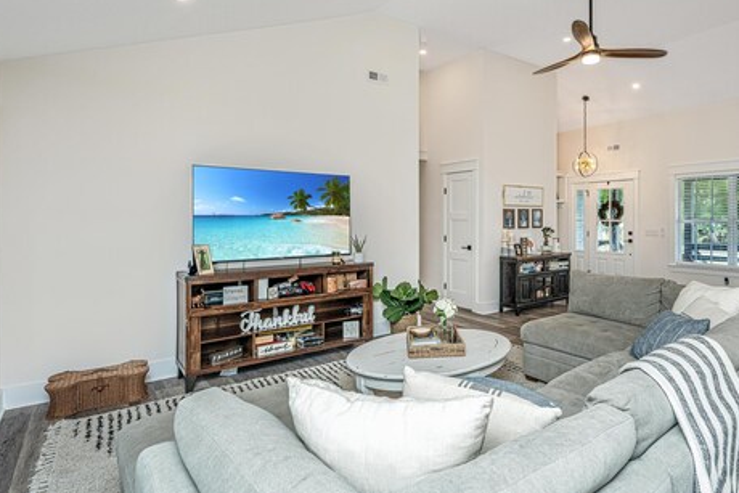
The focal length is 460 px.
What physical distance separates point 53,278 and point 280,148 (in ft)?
6.48

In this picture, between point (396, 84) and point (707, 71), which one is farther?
point (707, 71)

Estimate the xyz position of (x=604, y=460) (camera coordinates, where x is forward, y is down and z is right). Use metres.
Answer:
(1.04, 0.48, 0.53)

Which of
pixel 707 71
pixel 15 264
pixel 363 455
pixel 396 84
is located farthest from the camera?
pixel 707 71

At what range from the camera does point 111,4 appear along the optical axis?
2414 mm

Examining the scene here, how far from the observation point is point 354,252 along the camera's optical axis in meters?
4.53

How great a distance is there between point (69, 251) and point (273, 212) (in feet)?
4.85

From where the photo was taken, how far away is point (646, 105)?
6932 millimetres

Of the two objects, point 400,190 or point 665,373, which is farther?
point 400,190

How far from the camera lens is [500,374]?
3623 millimetres

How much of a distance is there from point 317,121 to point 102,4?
85.2 inches

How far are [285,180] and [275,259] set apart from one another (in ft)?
2.25

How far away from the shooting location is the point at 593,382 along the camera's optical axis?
225 centimetres

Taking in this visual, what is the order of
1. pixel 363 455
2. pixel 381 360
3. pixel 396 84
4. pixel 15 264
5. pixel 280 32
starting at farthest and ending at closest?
pixel 396 84
pixel 280 32
pixel 15 264
pixel 381 360
pixel 363 455

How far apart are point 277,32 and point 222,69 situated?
2.11 feet

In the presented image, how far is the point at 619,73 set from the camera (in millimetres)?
6258

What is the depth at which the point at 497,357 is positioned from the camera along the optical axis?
272 centimetres

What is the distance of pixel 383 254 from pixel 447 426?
385cm

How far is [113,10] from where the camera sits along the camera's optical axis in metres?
2.50

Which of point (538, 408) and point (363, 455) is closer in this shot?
point (363, 455)

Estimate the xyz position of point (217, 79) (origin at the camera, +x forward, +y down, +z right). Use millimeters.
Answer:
(3830, -1412, -1271)

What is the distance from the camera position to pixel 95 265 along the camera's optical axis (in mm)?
3497

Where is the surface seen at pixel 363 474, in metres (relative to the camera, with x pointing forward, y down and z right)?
(1.05, 0.50, -0.01)
